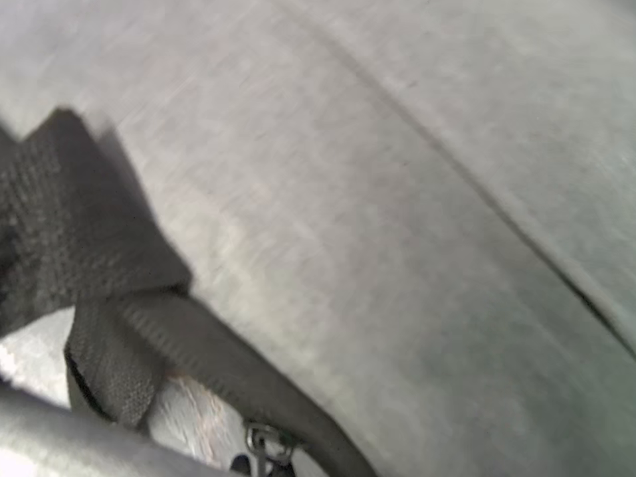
What depth would a depth sensor at the camera report for pixel (617, 158)? Use centimeters. Leave out the unit.

15.6

What's the camera depth reading for pixel (633, 246)? Use centimeters. Leave out the unit.

14.8

Tell me the distance from the viewpoint to pixel (601, 198). Use centimeters. Leave out the unit.

15.0

In this picture, how far from the camera is pixel (582, 93)? Use centimeters. Leave out the unit.

16.2

